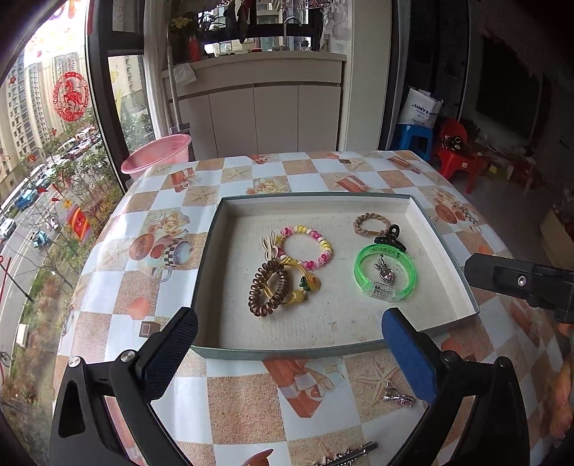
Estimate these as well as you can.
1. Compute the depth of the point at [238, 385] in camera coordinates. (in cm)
about 16.4cm
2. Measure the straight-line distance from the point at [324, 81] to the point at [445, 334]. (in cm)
about 149.4cm
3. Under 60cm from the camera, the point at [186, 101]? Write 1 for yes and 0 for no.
0
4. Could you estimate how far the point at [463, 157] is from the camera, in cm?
about 128.3cm
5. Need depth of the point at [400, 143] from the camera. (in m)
about 1.425m
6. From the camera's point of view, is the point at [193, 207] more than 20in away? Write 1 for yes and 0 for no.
0
